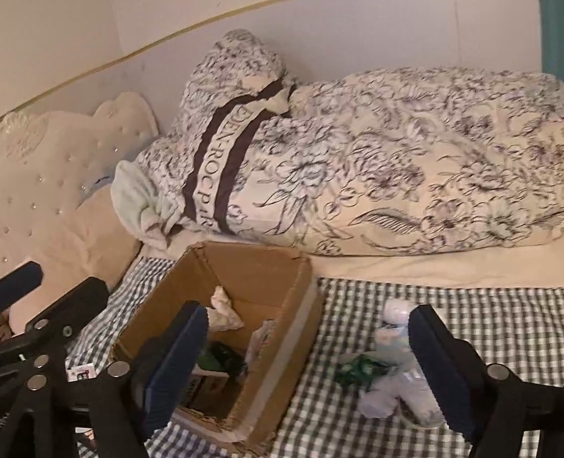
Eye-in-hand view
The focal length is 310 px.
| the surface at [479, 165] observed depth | 53 centimeters |
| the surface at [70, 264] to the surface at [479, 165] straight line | 99 centimeters |
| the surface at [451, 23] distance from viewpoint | 82 centimeters |
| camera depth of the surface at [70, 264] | 69 centimeters |
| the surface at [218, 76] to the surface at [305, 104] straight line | 28 centimeters |
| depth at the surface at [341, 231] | 59 centimeters |
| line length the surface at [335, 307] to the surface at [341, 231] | 15 centimeters |
